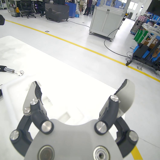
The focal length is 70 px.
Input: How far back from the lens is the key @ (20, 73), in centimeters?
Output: 34.5cm
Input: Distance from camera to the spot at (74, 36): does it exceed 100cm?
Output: yes
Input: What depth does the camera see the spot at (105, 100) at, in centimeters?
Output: 33.8cm
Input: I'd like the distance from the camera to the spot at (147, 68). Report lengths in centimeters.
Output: 190.5cm
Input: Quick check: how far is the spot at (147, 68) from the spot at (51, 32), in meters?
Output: 3.018m
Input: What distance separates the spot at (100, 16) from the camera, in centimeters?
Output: 222.6cm
